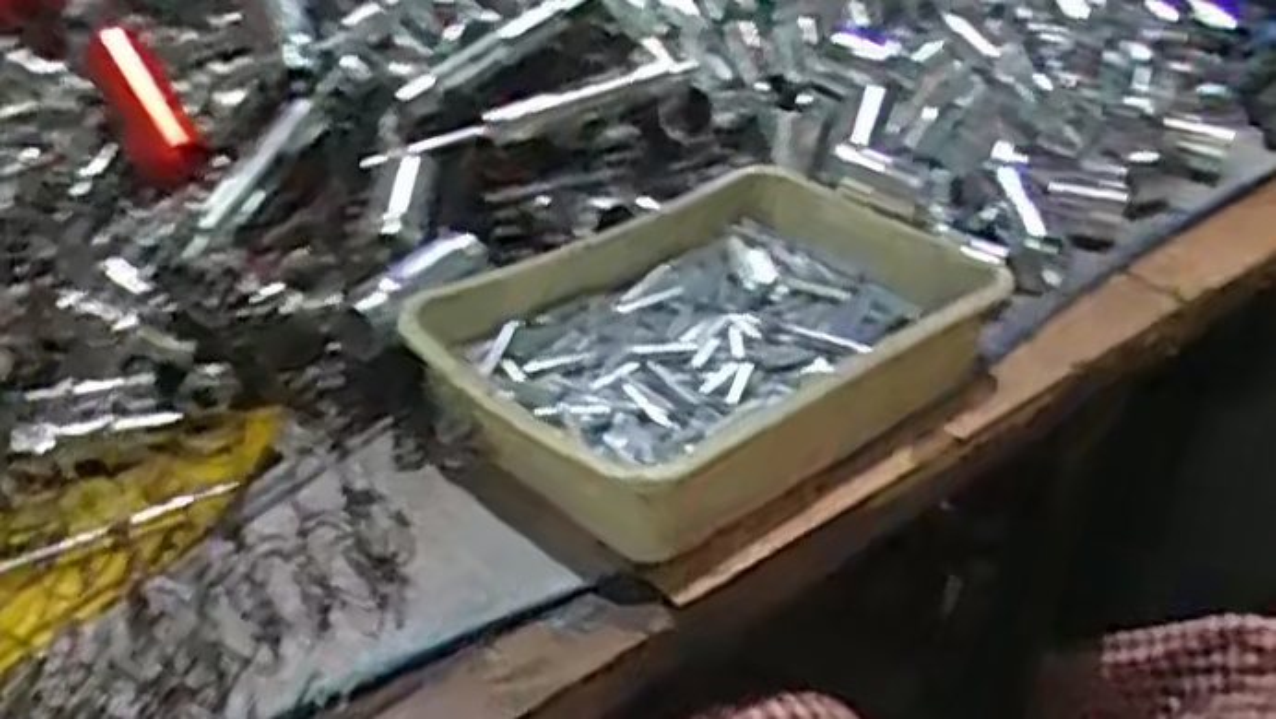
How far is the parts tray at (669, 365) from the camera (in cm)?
48.5
